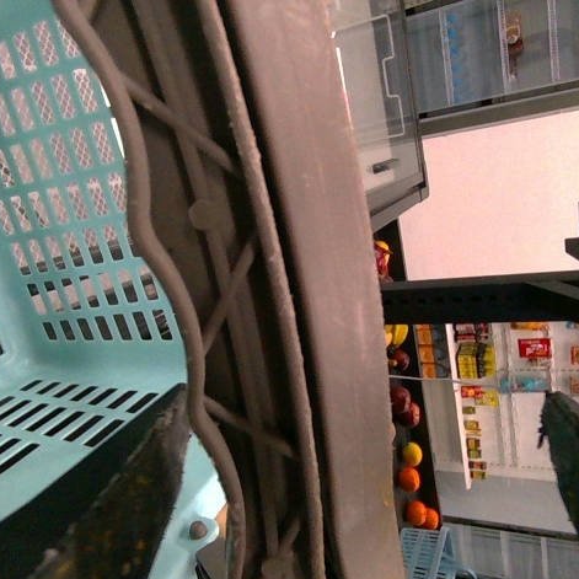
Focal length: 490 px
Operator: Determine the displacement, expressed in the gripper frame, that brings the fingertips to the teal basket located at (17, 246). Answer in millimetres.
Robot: 204 mm to the left, 57 mm down, 209 mm forward
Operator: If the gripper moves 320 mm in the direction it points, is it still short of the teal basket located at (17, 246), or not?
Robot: No
